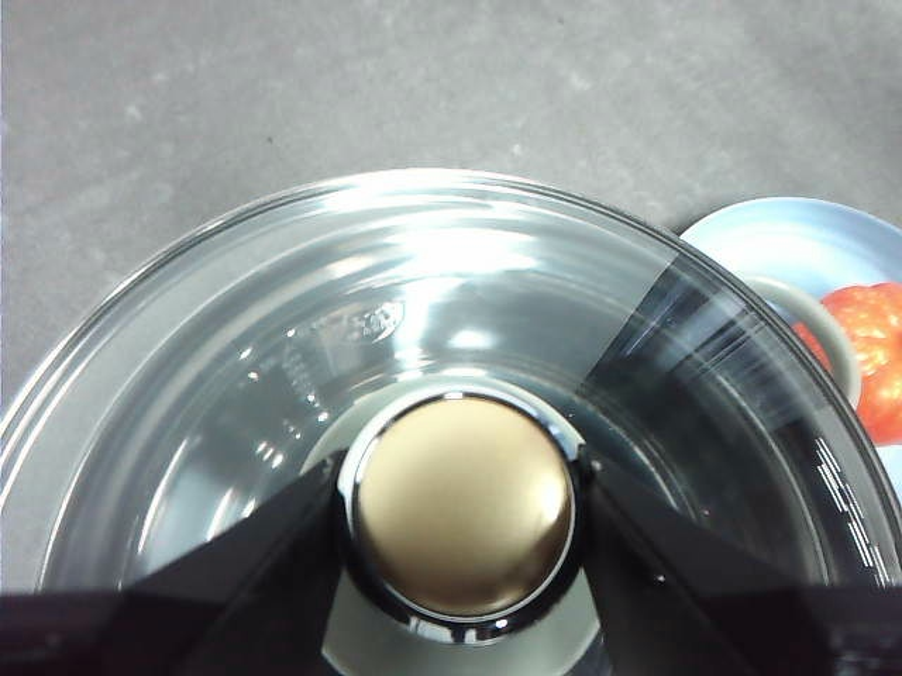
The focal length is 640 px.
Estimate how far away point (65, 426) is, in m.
0.151
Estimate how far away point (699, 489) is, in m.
0.188
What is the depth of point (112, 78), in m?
0.418
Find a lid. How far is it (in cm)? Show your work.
Pixel: (245, 355)
Opposite edges: (32, 380), (825, 376)
Apparent size = sqrt((825 - 32)^2 + (380 - 376)^2) = 793 px
True size: about 20.1 cm
Distance = focal length * true size / apparent size = 640 * 20.1 / 793 = 16.2 cm
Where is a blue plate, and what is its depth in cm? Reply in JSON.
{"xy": [815, 245], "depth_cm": 37.9}
